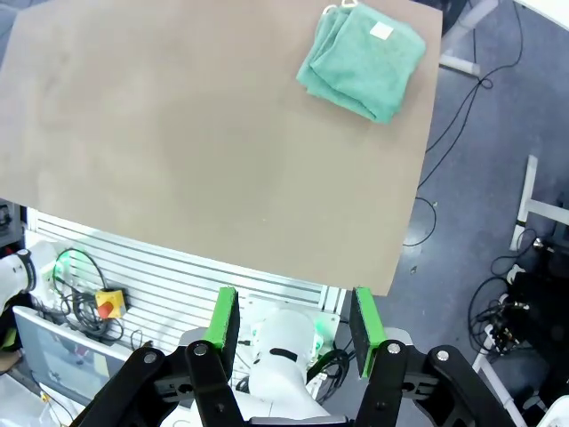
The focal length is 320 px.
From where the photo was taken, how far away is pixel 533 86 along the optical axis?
4.044 feet

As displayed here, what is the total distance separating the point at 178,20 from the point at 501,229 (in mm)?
1644

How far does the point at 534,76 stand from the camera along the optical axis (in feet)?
4.00

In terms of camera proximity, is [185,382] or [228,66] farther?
[228,66]

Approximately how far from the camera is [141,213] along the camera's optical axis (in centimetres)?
64.7

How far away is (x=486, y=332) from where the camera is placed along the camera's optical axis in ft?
4.78

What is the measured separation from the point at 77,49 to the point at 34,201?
415 millimetres

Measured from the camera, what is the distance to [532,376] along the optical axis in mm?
1537

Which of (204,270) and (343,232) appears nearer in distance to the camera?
(343,232)

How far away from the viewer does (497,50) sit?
123.3cm

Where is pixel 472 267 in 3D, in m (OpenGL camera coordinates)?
(0.959, -0.238, -1.457)

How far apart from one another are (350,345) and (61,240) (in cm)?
143.8

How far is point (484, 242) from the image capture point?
4.677 feet

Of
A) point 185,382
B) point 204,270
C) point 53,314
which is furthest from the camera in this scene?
point 53,314

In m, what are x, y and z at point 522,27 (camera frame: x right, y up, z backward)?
(1.290, 1.056, -1.172)

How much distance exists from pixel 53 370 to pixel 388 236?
1.26 m

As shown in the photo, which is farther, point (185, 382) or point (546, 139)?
point (546, 139)

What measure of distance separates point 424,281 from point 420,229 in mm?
273

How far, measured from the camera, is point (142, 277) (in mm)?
835

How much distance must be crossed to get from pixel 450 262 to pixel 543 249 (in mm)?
568

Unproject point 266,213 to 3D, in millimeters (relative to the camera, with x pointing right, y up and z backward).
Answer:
(-37, 13, -616)

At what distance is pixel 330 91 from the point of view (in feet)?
1.76

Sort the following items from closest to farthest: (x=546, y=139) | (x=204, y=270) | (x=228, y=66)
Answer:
(x=228, y=66), (x=204, y=270), (x=546, y=139)
